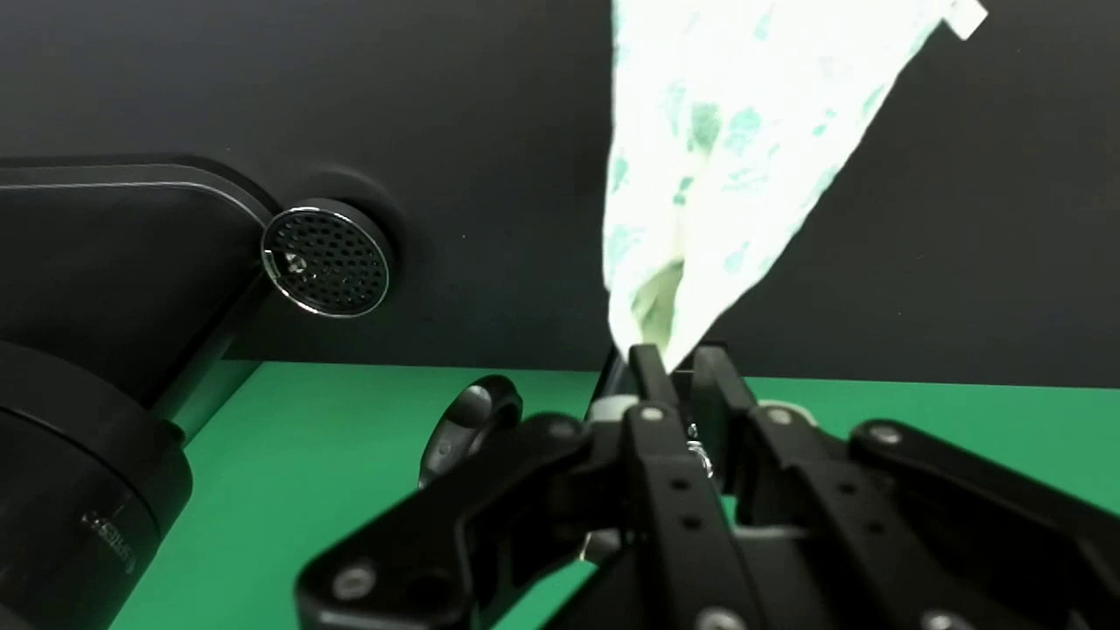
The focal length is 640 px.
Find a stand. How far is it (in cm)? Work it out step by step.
Location: (465, 429)
Edges: (424, 453), (516, 389)
Size in pixels = sqrt((516 - 424)^2 + (453 - 389)^2) = 112 px
Actual size: about 5.4 cm
Depth = focal length * actual size / size in pixels = 640 * 5.4 / 112 = 30.9 cm
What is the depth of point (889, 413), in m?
0.518
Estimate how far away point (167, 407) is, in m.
0.367
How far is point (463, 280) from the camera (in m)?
0.493
